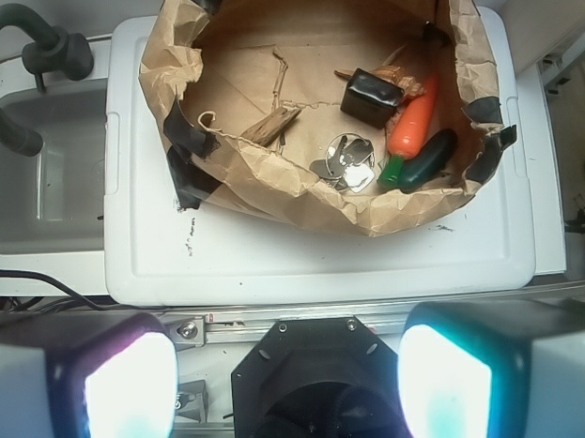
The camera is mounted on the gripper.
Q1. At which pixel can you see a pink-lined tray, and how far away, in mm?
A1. This image doesn't seem to have a pink-lined tray in it.

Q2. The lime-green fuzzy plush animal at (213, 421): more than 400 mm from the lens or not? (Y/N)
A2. I don't see the lime-green fuzzy plush animal anywhere in the frame.

Q3. Locate any wood chip with one point.
A3. (271, 127)

Q4. Judge whether the paper tray at (275, 185) lies more than 100 mm away from the camera. (Y/N)
A4. Y

Q5. depth from camera for the spot at (76, 147)
A rough figure will do.
A5. Its depth is about 298 mm.

